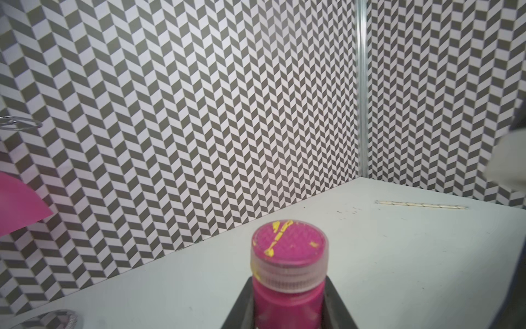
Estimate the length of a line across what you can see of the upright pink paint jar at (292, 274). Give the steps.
Real size ~ 2.9 cm
Edge pixels: (253, 274), (326, 274)
Size in the image = 326 - 253 = 73 px
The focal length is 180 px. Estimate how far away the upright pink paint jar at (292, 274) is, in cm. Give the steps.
Depth = focal length * real size / size in the image = 180 * 2.9 / 73 = 7.2 cm
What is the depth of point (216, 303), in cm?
32.2
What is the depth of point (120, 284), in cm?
40.0
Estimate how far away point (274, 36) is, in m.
0.55
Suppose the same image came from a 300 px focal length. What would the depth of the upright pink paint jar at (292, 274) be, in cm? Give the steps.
Depth = focal length * real size / size in the image = 300 * 2.9 / 73 = 11.9 cm
